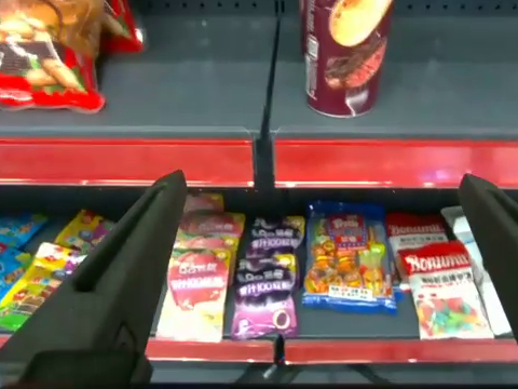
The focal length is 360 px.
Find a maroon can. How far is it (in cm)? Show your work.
Position in the image: (343, 54)
Edge pixels: (304, 58), (383, 58)
Span in pixels = 383 - 304 = 79 px
True span ~ 6.3 cm
Depth = focal length * true span / span in pixels = 360 * 6.3 / 79 = 28.7 cm
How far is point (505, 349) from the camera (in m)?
0.589
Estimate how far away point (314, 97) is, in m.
0.306
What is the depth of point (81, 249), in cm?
67.6
